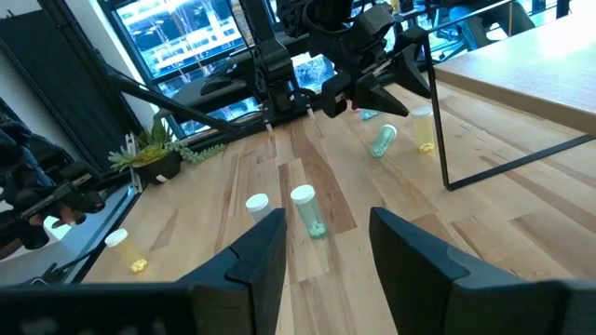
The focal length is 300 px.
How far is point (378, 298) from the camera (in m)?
0.263
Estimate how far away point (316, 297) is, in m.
0.285
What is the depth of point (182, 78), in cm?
342.1
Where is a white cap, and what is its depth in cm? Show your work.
Location: (303, 194)
Edge pixels: (292, 199), (313, 188)
Span in the image = √((313 - 292)² + (199 - 188)²) = 24 px
Actual span ≈ 2.7 cm
Depth = focal length · actual span / span in the image = 300 · 2.7 / 24 = 33.8 cm
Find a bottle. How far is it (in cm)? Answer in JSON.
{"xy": [387, 134], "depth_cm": 48.4}
